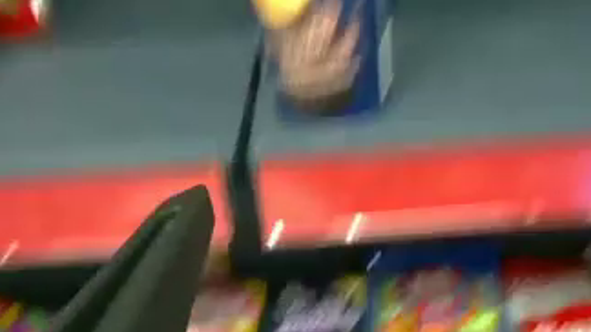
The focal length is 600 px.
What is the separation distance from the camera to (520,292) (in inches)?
26.69

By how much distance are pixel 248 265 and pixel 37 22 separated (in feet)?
1.312

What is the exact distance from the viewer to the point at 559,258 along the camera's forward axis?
713mm

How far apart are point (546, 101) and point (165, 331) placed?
0.273m

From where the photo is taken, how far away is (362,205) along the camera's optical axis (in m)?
0.306

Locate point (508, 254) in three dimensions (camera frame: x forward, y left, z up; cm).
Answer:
(74.2, -27.5, -11.4)

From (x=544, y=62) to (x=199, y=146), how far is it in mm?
206

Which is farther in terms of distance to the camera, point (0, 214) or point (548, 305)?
point (548, 305)

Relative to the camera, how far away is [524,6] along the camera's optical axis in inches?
16.36

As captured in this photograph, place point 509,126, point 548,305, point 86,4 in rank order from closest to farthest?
point 509,126 < point 86,4 < point 548,305

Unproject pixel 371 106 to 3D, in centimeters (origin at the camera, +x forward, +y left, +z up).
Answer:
(31.4, -4.0, 3.0)

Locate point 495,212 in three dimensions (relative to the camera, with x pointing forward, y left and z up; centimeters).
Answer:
(29.9, -10.3, -2.4)

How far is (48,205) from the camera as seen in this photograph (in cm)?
32.9

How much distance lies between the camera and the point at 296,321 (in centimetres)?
69.8

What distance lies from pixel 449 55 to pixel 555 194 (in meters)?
0.118

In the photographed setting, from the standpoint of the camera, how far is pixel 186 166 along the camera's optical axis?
0.312 m

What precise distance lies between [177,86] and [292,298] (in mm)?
407

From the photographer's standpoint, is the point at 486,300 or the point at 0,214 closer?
the point at 0,214

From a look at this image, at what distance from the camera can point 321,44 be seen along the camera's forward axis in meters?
0.291

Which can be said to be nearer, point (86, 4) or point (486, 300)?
point (86, 4)

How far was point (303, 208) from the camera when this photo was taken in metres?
0.310

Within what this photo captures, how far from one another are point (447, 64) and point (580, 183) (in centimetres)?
11.3

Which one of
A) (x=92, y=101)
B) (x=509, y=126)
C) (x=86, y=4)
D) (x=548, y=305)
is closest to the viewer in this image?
(x=509, y=126)
